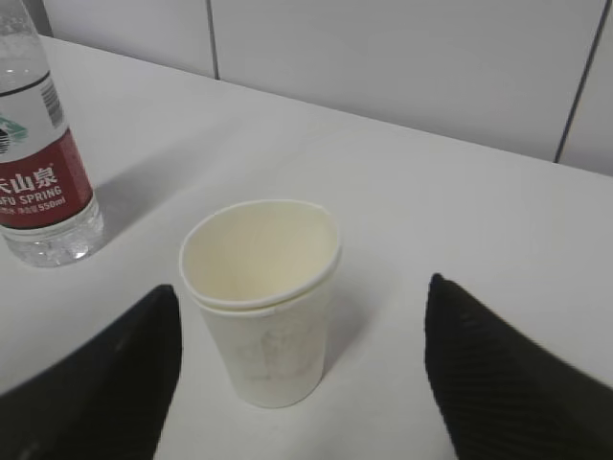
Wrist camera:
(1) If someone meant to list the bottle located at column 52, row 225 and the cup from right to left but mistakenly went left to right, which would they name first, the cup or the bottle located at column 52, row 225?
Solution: The bottle
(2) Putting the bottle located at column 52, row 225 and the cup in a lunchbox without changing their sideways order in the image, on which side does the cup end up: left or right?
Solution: Right
